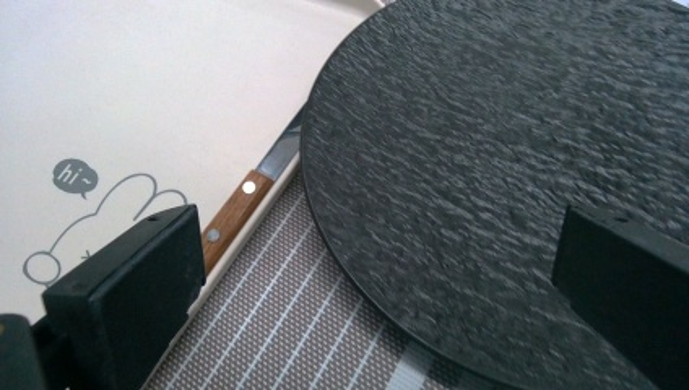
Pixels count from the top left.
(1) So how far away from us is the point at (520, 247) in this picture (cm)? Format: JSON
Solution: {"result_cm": 14.3}
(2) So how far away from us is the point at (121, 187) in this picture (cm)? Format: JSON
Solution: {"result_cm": 18.8}
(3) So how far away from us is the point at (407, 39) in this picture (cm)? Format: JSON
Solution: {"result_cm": 18.8}
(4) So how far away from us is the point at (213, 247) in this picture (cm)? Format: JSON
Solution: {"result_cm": 15.3}
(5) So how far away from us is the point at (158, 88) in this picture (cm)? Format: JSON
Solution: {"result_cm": 21.7}
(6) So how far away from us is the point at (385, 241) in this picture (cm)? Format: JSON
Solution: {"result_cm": 14.3}
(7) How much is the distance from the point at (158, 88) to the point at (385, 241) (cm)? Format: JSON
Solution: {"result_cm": 17.3}
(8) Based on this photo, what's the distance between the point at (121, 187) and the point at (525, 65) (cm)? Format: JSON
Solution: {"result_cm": 22.2}
